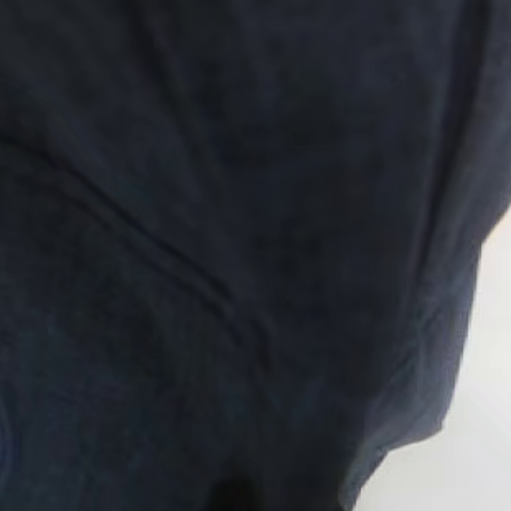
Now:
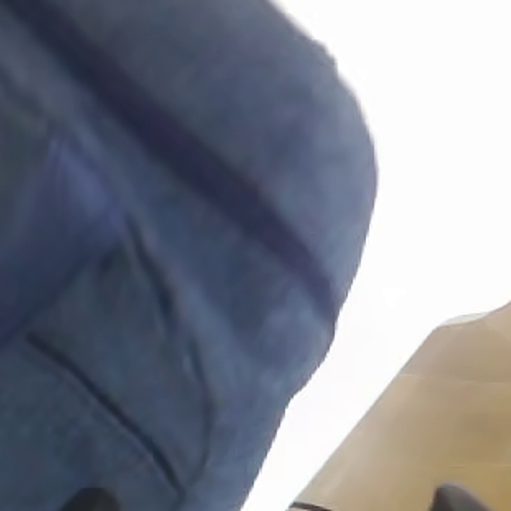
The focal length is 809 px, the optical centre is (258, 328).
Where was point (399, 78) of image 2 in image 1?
out of view
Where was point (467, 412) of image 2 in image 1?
out of view
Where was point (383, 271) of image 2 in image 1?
out of view
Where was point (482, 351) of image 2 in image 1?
out of view
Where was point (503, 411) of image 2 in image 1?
out of view
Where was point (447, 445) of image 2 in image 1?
out of view
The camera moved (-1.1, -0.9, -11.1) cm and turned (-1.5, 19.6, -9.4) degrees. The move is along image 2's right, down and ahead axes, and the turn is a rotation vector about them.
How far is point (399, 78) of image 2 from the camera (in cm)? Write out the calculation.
Match in image 1: out of view, so can't triangulate
Estimated depth ≈ 48.8 cm
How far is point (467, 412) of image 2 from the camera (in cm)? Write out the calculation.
Match in image 1: out of view, so can't triangulate
Estimated depth ≈ 129.1 cm
